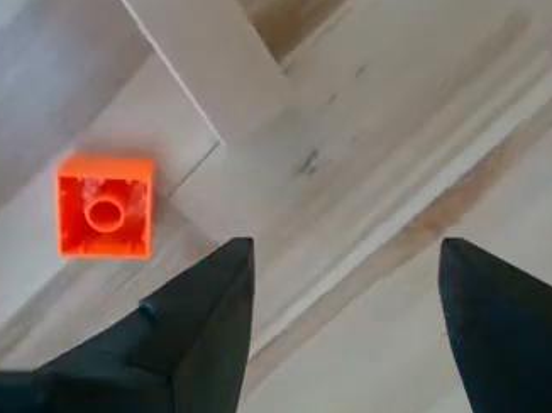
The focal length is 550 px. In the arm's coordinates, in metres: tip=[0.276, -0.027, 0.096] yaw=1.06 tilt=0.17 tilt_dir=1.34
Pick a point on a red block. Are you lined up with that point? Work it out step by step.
Red block: at (107, 207)
Going straight down, the gripper lands at: (286, 135)
Error right in the image: about -0.068 m
Error up in the image: about -0.021 m
Image right, in the arm's axes = (cos(yaw), sin(yaw)) = (cos(1.06), sin(1.06)) = (0.489, 0.872)
Image up, in the arm's axes = (-sin(yaw), cos(yaw)) = (-0.872, 0.489)
Move = error right * image right + error up * image up = -0.068 * (0.489, 0.872) + (-0.021) * (-0.872, 0.489) = (-0.015, -0.070) m
Goal = tip + move = (0.276, -0.027) + (-0.015, -0.070) = (0.261, -0.097) m
Distance to move = sqrt((-0.015)^2 + (-0.070)^2) = 0.072 m
Lined up (within 0.02 m)? 0.072 >= 0.02, so no
